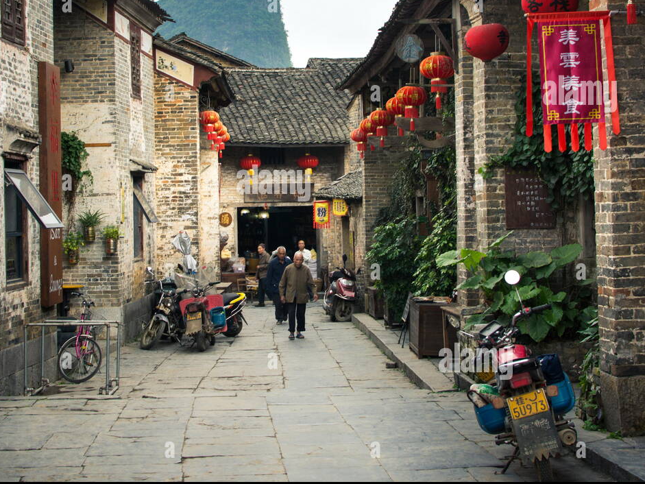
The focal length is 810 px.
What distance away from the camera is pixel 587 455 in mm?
6360

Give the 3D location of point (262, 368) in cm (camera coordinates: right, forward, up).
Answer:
(-93, 1237, -193)

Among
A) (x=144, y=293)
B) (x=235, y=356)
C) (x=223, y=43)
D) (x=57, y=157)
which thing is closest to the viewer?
(x=57, y=157)

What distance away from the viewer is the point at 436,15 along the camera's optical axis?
12.6m

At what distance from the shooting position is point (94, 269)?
572 inches

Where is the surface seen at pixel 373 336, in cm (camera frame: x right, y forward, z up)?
(93, 1493, -173)

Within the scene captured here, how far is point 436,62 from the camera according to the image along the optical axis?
10.3 metres

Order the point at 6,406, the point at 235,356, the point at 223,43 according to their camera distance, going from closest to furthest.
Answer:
the point at 6,406, the point at 235,356, the point at 223,43

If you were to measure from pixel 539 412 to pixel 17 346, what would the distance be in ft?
22.5

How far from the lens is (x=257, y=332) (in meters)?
17.2

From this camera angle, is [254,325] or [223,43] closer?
[254,325]

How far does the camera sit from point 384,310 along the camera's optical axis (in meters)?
16.0

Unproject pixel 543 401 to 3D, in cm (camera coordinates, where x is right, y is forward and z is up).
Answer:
(157, 589, -113)

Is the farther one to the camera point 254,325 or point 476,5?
point 254,325

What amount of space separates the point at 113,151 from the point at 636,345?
1041cm

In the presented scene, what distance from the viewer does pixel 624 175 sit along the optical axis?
6.66 m

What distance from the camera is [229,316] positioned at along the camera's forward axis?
1592 cm

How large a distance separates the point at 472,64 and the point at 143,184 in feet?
29.4

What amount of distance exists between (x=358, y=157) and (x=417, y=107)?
34.8 feet

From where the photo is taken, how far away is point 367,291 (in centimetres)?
1852

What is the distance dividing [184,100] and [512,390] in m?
15.0

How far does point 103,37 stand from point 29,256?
5524mm

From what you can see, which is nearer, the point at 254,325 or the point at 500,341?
the point at 500,341
